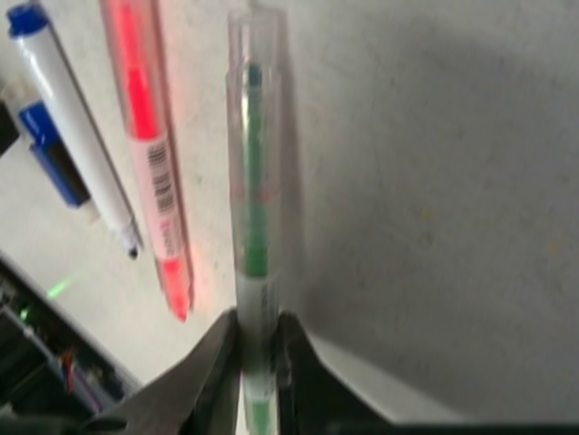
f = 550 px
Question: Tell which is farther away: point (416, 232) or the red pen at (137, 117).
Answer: The red pen at (137, 117)

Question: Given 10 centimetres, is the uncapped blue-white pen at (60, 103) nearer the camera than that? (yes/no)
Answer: No

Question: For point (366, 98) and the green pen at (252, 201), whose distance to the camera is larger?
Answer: The green pen at (252, 201)

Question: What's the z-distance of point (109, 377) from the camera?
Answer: 45.4 centimetres

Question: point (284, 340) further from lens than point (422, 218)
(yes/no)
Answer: Yes

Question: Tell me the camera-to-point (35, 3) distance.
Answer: 14.2 centimetres

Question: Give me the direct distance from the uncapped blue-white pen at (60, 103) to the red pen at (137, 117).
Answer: 4.1 centimetres

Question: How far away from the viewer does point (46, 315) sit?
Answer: 46.7 centimetres

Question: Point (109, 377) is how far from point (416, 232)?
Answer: 42.1 centimetres

